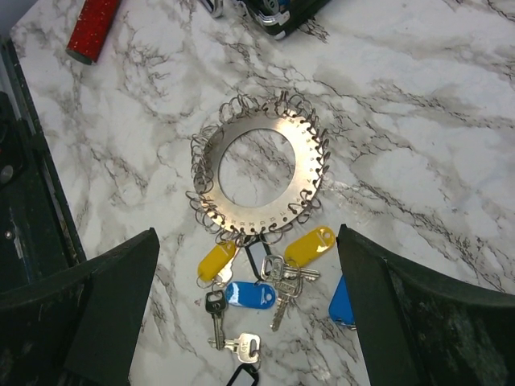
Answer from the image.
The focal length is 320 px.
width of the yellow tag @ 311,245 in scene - 21 millimeters
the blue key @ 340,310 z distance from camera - 256 millimeters
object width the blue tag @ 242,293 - 22 millimeters
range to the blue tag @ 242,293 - 292 millimeters
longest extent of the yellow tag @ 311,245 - 49 millimeters
